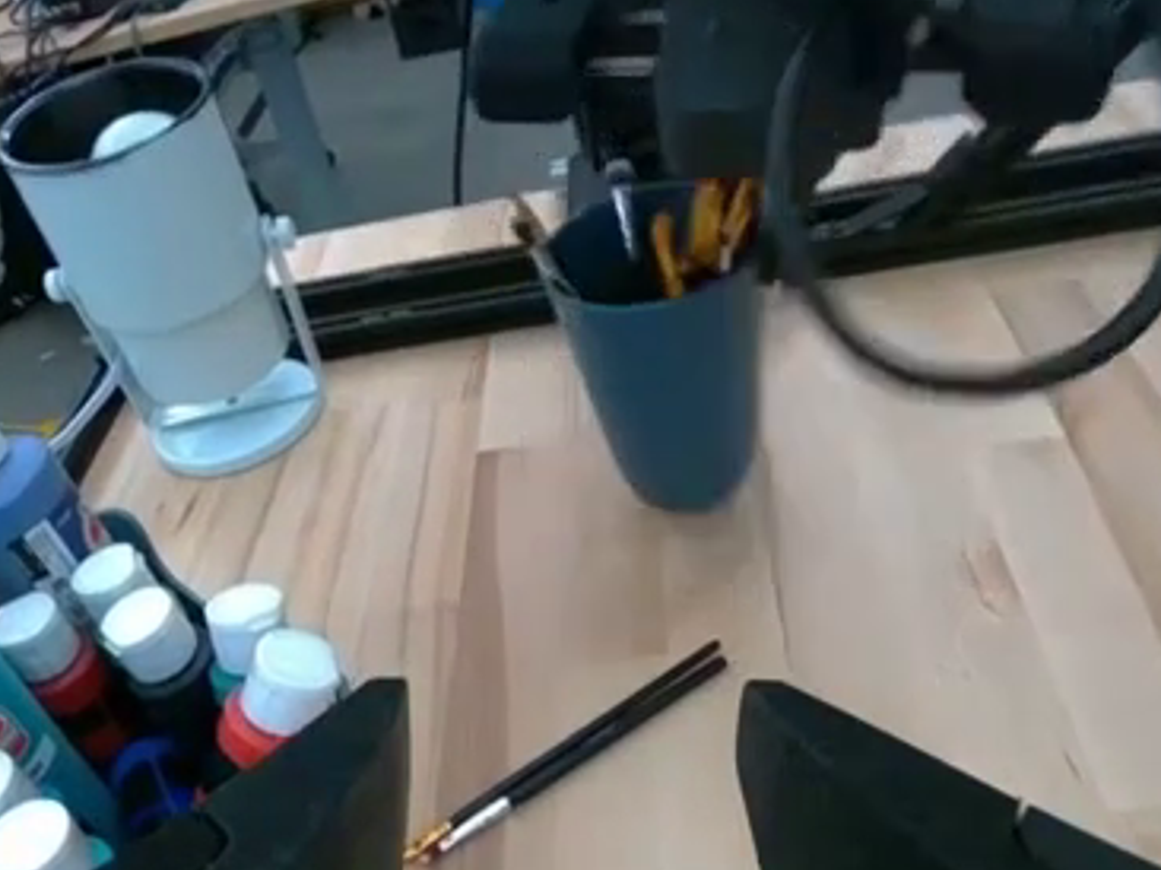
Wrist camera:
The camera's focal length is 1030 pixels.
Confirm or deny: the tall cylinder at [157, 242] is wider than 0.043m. Yes
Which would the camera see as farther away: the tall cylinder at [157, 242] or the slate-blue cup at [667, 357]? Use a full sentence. From the camera's viewpoint, the farther of the tall cylinder at [157, 242] and the slate-blue cup at [667, 357] is the tall cylinder.
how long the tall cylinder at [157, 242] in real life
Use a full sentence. Based on the photo, the length of the tall cylinder at [157, 242] is estimated at 21.8cm.
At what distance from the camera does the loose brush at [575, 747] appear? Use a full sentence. The loose brush at [575, 747] has a depth from the camera of 39.8cm.
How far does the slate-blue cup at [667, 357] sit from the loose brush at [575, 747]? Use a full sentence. The slate-blue cup at [667, 357] lies at a distance from the loose brush at [575, 747] of about 15.4cm.
